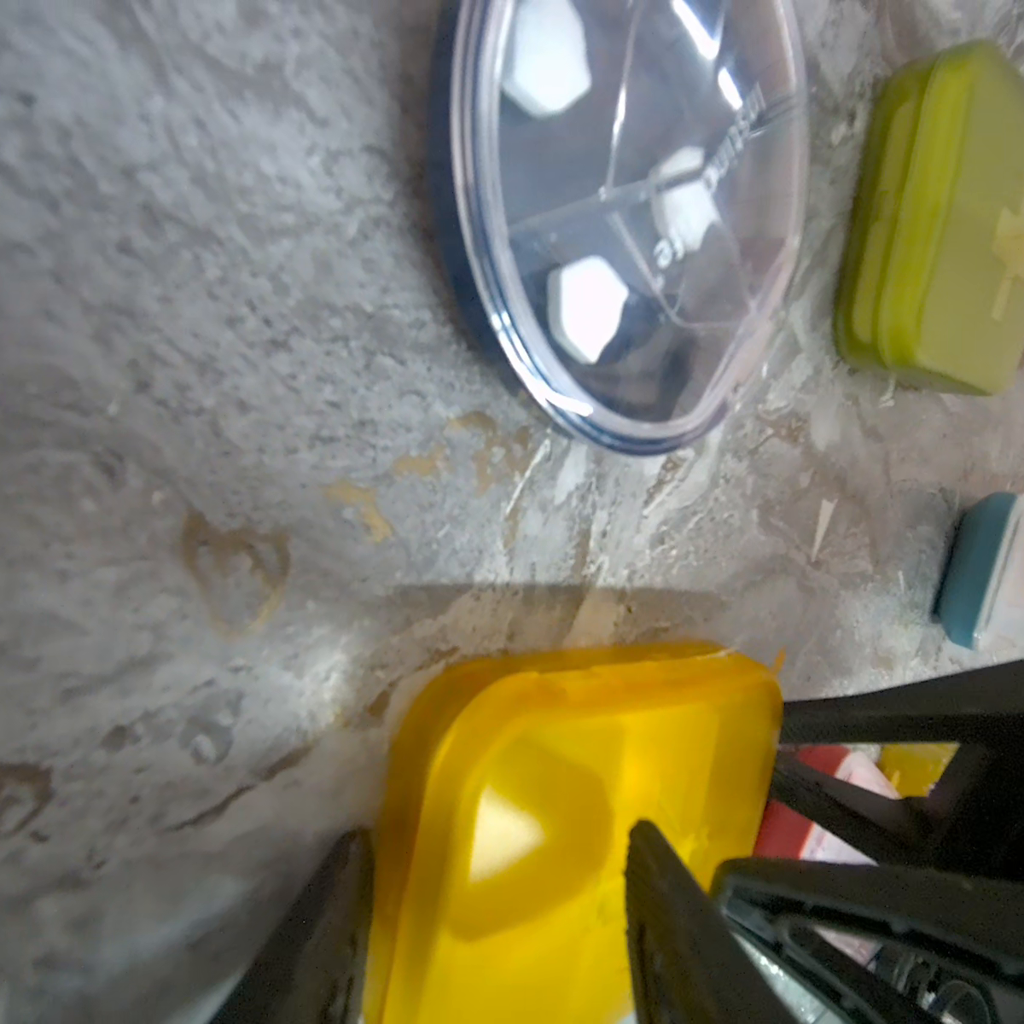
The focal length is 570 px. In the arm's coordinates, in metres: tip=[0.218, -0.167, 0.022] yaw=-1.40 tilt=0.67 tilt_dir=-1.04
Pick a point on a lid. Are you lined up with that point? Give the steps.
Lid: pixel (622, 119)
Spot straight below the gripper: (497, 848)
Error right in the image: about 0.024 m
Error up in the image: about 0.105 m
Image right, in the arm's axes = (cos(yaw), sin(yaw)) = (cos(-1.40), sin(-1.40)) = (0.170, -0.985)
Image up, in the arm's axes = (-sin(yaw), cos(yaw)) = (0.985, 0.170)
Move = error right * image right + error up * image up = 0.024 * (0.170, -0.985) + 0.105 * (0.985, 0.170) = (0.108, -0.006) m
Goal = tip + move = (0.218, -0.167) + (0.108, -0.006) = (0.326, -0.173) m
Distance to move = sqrt(0.108^2 + (-0.006)^2) = 0.108 m
Lined up (within 0.02 m)? 0.108 >= 0.02, so no
